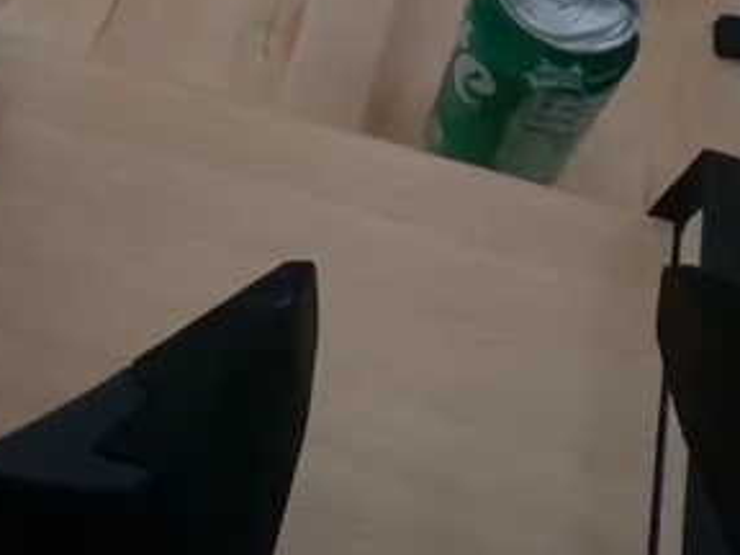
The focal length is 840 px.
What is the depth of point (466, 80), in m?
0.32
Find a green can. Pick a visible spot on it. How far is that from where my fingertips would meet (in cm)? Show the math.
Where the fingertips would meet: pixel (496, 306), depth ~ 11.0 cm
Green can: pixel (543, 60), depth ~ 29.1 cm
Forward = object depth - fingertip depth = 29.1 - 11.0 = 18.1 cm
Right of the fingertips ~ 3.3 cm
Down from the fingertips ~ -5.4 cm
Total distance = sqrt(forward**2 + right**2 + down**2) = sqrt(18.1**2 + 3.3**2 + (-5.4)**2) = 19.2 cm
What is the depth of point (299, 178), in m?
0.22
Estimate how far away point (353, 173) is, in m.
0.22
